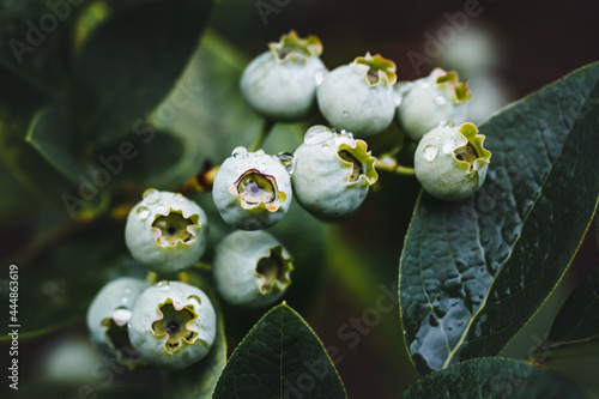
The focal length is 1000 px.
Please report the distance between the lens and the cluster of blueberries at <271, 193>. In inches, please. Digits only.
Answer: 4.8
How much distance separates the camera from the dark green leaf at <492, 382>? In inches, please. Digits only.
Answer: 4.5
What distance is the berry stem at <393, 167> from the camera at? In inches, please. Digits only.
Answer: 5.3
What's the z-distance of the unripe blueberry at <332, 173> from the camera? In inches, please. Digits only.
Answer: 4.8
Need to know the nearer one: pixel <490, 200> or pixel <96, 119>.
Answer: pixel <490, 200>
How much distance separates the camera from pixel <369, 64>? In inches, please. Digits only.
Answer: 5.1
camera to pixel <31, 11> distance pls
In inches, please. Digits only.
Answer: 6.0
